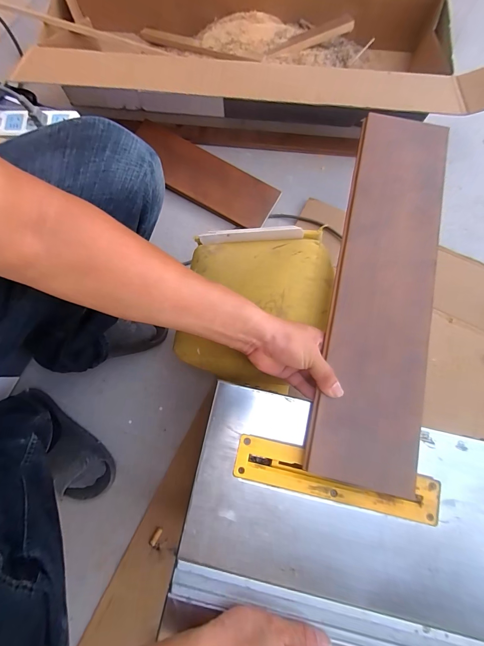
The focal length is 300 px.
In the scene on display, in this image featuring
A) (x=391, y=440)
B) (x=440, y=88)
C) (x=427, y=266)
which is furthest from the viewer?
(x=440, y=88)

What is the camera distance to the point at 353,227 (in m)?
0.424

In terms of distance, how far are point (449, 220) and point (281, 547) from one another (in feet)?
2.694

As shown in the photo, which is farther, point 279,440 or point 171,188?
point 171,188

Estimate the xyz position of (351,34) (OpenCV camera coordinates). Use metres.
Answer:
(0.307, -0.804, 0.843)

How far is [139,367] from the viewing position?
0.677 m

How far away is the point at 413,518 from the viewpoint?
35.0 centimetres

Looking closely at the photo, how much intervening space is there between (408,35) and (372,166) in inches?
29.23

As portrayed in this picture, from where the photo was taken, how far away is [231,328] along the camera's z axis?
1.117 feet

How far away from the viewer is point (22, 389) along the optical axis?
2.126 feet

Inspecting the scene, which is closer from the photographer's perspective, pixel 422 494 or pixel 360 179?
pixel 422 494

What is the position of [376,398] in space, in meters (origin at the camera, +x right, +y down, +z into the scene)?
(0.159, 0.090, 0.358)

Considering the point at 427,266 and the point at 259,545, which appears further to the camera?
the point at 427,266

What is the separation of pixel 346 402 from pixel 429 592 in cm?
22.7

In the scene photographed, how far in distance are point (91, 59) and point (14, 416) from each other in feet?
2.477

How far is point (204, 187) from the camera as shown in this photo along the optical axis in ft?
2.420

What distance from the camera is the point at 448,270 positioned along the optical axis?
2.289 feet

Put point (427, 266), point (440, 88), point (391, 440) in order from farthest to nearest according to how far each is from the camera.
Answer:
point (440, 88) > point (427, 266) > point (391, 440)

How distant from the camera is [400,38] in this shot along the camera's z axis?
33.39 inches

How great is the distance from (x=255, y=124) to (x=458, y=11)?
25.79 inches

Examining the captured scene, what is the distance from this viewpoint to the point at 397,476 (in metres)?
0.336

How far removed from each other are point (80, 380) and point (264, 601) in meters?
0.539

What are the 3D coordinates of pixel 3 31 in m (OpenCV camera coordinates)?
(-0.654, -0.800, 0.828)
